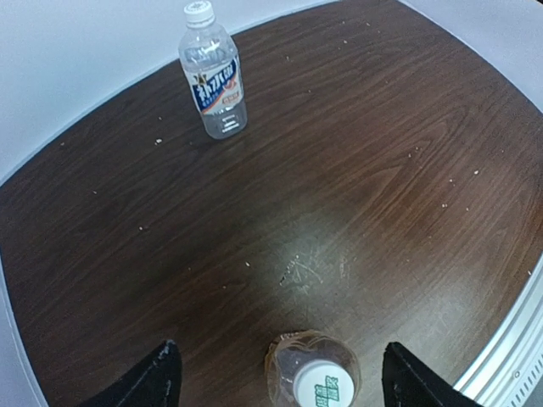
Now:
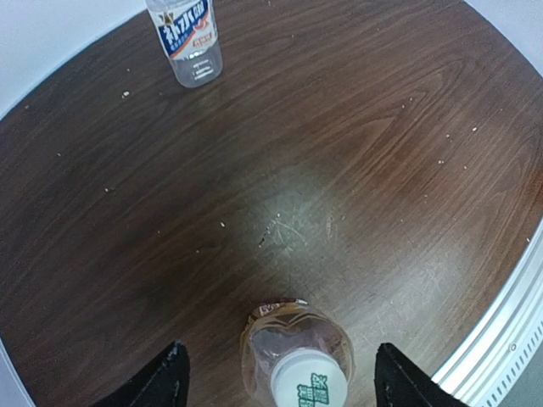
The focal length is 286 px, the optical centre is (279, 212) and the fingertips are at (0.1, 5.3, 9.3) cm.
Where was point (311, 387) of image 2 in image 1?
[326, 387]
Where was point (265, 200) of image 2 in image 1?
[286, 243]
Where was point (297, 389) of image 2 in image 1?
[314, 388]
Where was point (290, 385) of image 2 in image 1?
[309, 386]
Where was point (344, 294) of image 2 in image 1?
[356, 327]
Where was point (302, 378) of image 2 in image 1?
[318, 380]
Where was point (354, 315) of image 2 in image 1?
[364, 345]
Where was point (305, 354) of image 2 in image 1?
[321, 363]
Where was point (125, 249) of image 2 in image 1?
[158, 283]
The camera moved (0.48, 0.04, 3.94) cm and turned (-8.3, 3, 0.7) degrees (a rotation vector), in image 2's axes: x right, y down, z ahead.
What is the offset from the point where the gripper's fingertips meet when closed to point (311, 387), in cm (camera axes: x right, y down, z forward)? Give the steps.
Same point in image 1: (326, 387)
Lens distortion: too large to triangulate
Depth by eye: about 9.5 cm
Right of the camera: about 1.3 cm
Down from the camera: about 6.8 cm
From the fingertips = (right, down, depth) - fingertips = (1.3, 6.8, 9.5) - (0.1, 5.3, 9.3) = (1.2, 1.5, 0.2) cm
Is that point where the fingertips would close? maybe
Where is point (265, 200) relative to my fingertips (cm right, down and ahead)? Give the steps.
Same point in image 1: (286, 243)
Lens distortion: small
With the camera's turn undone = (286, 243) rotated by (8.3, -3, -0.7) degrees = (271, 201)
Disparity in x = 271 - 265 = 6 px, too small to triangulate
Depth by eye: about 30.5 cm
Right of the camera = (x - centre x) * depth / focal length = (265 - 279) * 30.5 / 286 = -1.5 cm
Down from the camera = (y - centre y) * depth / focal length = (200 - 212) * 30.5 / 286 = -1.3 cm
From the fingertips = (right, down, depth) - fingertips = (-1.5, -1.3, 30.5) - (0.1, 5.3, 9.3) = (-1.6, -6.6, 21.2) cm
Is that point where the fingertips would close? no
